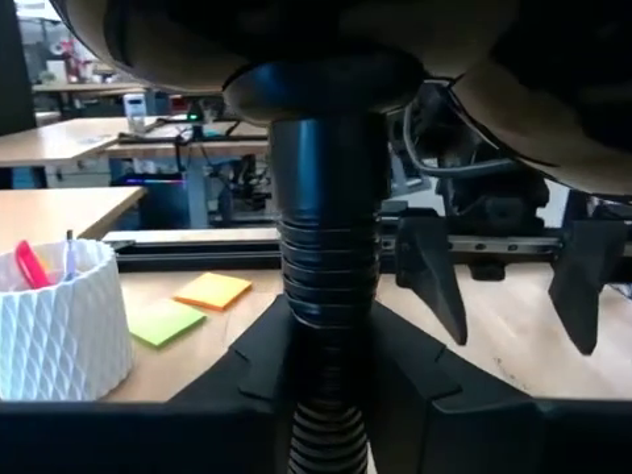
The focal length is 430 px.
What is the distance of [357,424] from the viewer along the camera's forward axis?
92 millimetres

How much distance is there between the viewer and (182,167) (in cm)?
207.7

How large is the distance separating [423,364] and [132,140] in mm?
2312

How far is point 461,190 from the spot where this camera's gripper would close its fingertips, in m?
0.212

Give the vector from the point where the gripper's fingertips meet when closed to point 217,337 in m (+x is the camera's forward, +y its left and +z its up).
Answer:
(0.358, 0.113, -0.092)

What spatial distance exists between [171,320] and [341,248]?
17.80 inches

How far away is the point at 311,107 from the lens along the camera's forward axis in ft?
0.247

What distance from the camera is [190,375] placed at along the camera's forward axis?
1.336ft

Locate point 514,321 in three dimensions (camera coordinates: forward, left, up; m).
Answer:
(0.510, -0.230, -0.099)

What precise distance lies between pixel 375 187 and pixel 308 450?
5.8 centimetres

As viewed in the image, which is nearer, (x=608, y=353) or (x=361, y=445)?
(x=361, y=445)

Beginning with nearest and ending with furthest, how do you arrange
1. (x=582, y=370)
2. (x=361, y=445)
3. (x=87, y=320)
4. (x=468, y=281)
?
(x=361, y=445)
(x=87, y=320)
(x=582, y=370)
(x=468, y=281)

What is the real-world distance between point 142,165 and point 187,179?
385 mm

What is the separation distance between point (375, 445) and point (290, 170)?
0.055m

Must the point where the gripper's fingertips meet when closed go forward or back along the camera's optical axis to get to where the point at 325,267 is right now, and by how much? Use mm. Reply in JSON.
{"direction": "back", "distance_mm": 27}

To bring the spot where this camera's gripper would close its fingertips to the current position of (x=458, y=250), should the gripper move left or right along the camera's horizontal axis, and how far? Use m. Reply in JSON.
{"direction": "right", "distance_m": 0.090}

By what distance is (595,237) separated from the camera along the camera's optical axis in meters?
0.255

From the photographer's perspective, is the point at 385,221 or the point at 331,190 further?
the point at 385,221

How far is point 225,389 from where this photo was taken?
0.060m

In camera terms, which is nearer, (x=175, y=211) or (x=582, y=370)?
(x=582, y=370)

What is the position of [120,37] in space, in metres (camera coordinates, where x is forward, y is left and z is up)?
(0.068, 0.032, 0.033)

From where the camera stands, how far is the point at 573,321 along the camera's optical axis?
24.0cm

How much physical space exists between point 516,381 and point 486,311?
0.423ft

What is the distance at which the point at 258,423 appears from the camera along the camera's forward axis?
39mm

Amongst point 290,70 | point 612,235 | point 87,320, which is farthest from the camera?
point 87,320

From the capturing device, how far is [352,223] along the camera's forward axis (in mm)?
82

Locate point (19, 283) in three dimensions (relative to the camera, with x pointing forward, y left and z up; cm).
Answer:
(37.7, 27.6, -4.3)
